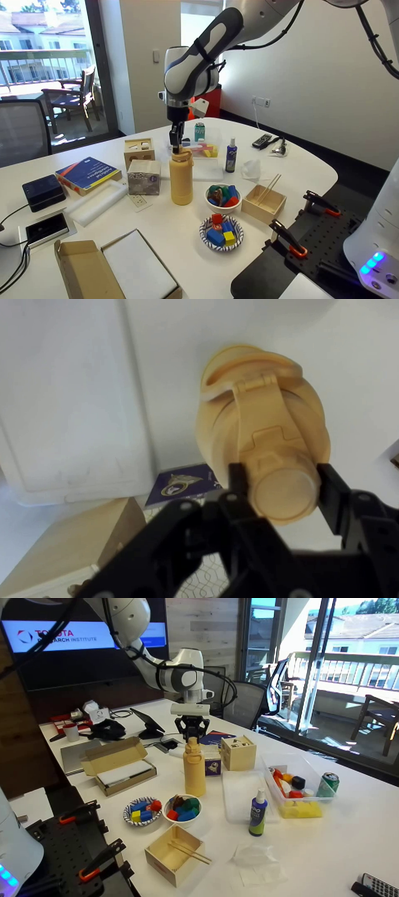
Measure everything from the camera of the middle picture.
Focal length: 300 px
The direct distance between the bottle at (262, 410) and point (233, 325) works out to 23.9 centimeters.
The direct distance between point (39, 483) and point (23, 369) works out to 15.4 centimeters.
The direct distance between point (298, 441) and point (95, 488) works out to 35.4 centimeters.
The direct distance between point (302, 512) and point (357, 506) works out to 3.3 centimeters.
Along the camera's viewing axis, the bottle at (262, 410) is 15.0 centimeters out.
